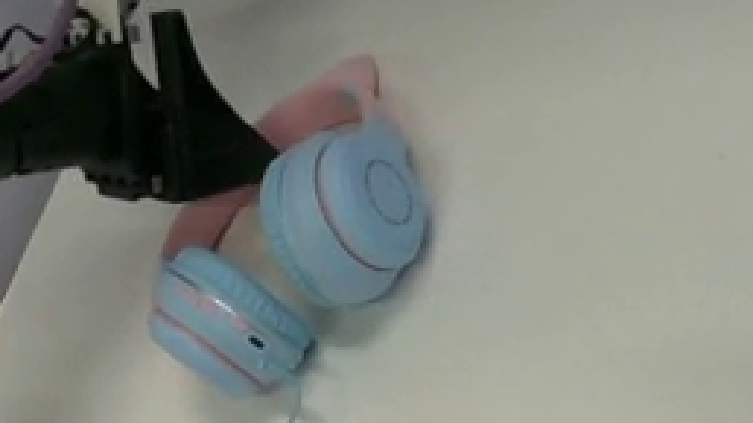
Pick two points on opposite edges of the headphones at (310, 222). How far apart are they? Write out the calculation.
Actual span ≈ 15.5 cm
Opposite edges: (188, 366), (393, 126)
Span in the image = √((393 − 188)² + (366 − 126)²) = 316 px
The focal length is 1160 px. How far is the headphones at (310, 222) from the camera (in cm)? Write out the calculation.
Depth = focal length × actual span / span in the image = 1160 × 15.5 / 316 = 56.9 cm
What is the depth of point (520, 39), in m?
0.587
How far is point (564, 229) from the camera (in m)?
0.511
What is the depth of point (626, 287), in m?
0.474
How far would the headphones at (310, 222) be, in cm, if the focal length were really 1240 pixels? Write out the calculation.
Depth = focal length × actual span / span in the image = 1240 × 15.5 / 316 = 60.8 cm
